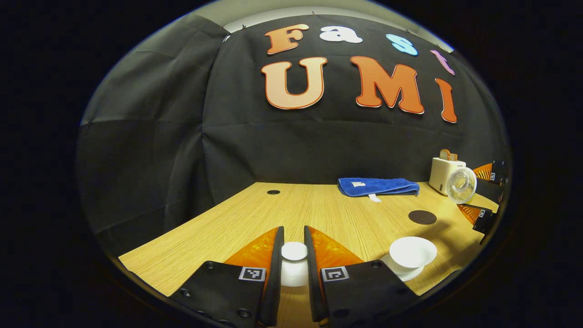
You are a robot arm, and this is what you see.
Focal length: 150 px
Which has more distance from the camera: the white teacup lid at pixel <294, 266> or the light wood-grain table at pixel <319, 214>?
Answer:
My answer is the light wood-grain table.
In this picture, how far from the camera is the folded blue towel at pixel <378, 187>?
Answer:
Close to 54.0 centimetres.
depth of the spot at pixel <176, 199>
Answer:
About 45.8 centimetres from the camera.
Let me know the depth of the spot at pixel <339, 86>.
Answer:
The spot at pixel <339, 86> sits about 54.4 centimetres away.
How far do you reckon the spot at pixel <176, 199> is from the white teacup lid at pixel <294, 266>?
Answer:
About 61.4 centimetres, straight-line.
